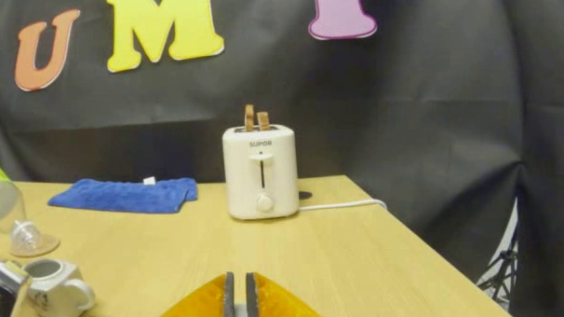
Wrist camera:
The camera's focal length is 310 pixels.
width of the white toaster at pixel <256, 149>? 12.2 cm
